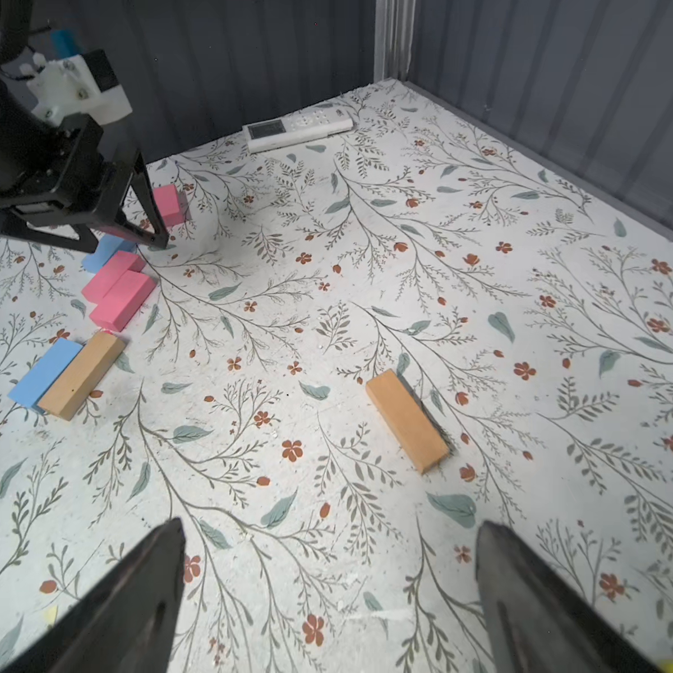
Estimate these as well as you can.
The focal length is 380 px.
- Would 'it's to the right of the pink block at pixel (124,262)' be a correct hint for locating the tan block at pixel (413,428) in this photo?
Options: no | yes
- yes
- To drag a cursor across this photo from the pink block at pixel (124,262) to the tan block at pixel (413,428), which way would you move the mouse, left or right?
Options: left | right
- right
